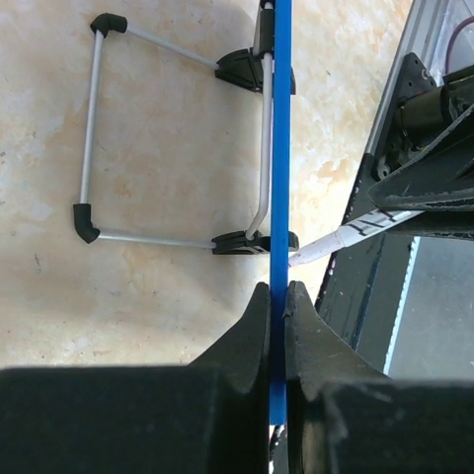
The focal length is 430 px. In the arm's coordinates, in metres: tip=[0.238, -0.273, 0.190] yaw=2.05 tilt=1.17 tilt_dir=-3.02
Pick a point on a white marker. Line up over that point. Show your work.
White marker: at (377, 221)
Where the gripper would land: (113, 299)
Gap right in the image: about 0.058 m
Gap up in the image: about 0.033 m
Image right, in the arm's axes = (cos(yaw), sin(yaw)) = (cos(2.05), sin(2.05)) = (-0.461, 0.887)
Image up, in the arm's axes = (-sin(yaw), cos(yaw)) = (-0.887, -0.461)
Move = gap right * image right + gap up * image up = 0.058 * (-0.461, 0.887) + 0.033 * (-0.887, -0.461) = (-0.056, 0.036) m
Goal = tip + move = (0.238, -0.273) + (-0.056, 0.036) = (0.182, -0.237) m
Length of the move = sqrt((-0.056)^2 + 0.036^2) = 0.067 m
Lined up to begin with (within 0.02 m)? 0.067 >= 0.02, so no
